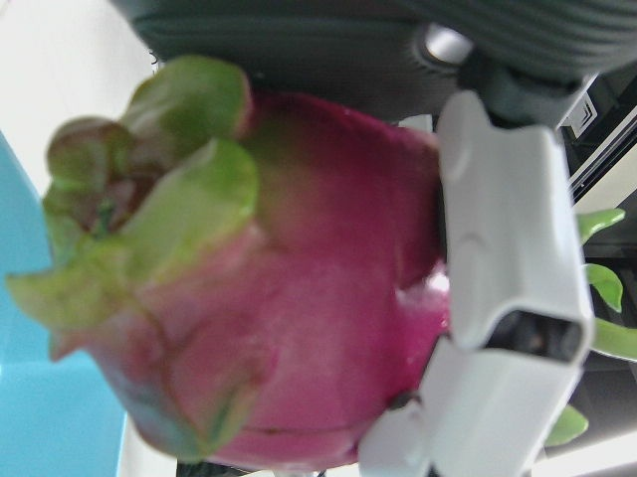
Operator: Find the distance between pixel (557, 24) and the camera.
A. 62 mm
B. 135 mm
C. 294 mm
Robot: A. 62 mm
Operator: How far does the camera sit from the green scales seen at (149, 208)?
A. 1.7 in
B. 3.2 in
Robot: B. 3.2 in
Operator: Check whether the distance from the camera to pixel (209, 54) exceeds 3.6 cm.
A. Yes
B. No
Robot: A. Yes
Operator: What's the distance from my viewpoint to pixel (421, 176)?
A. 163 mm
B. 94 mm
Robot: B. 94 mm
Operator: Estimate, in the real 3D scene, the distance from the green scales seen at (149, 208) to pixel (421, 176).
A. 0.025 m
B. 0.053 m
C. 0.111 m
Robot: B. 0.053 m
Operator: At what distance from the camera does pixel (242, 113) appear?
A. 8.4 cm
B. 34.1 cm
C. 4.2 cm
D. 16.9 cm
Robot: A. 8.4 cm
